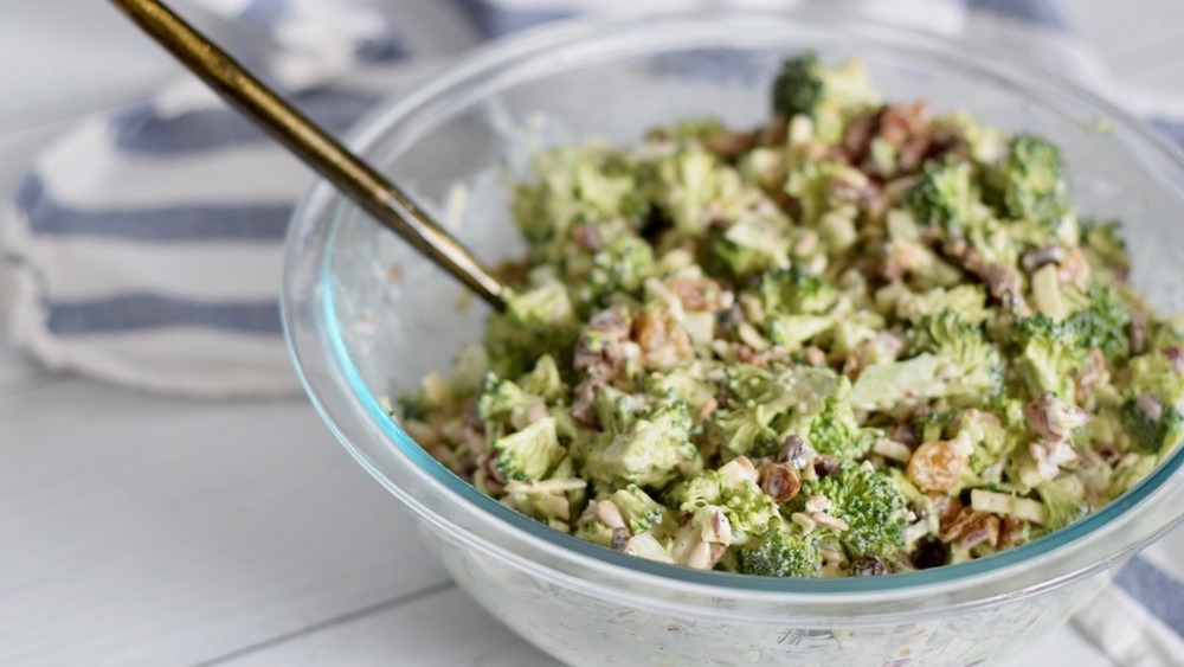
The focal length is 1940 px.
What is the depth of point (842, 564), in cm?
42.9
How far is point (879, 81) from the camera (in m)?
0.564
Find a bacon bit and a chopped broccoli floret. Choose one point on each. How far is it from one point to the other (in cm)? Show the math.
Bacon bit: pixel (605, 346), depth ≈ 45.7 cm
Chopped broccoli floret: pixel (647, 449), depth ≈ 42.6 cm
Offset in the image plane ≈ 2.4 cm
Depth offset = 45.7 - 42.6 = 3.1 cm
Distance = sqrt(offset in the image plane^2 + depth offset^2) = sqrt(2.4^2 + 3.1^2) = 3.9 cm
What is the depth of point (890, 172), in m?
0.515
